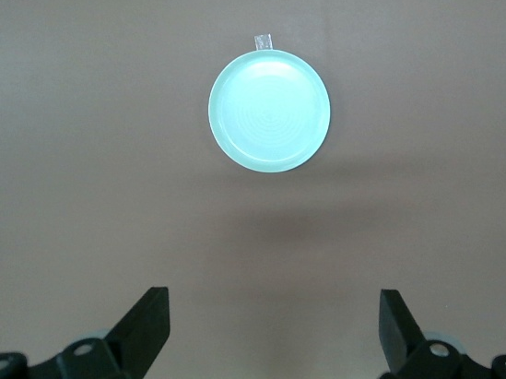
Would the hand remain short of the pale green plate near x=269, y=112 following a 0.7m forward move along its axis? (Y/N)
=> N
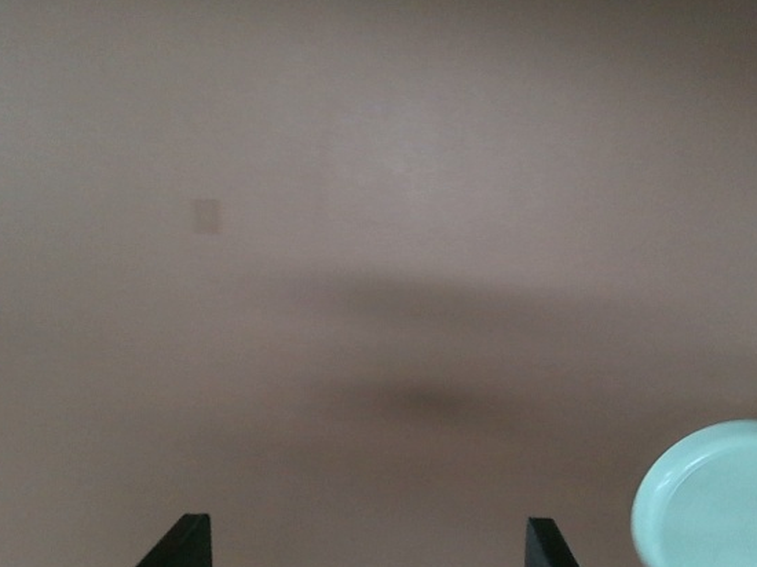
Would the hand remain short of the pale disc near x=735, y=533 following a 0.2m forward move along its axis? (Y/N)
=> Y
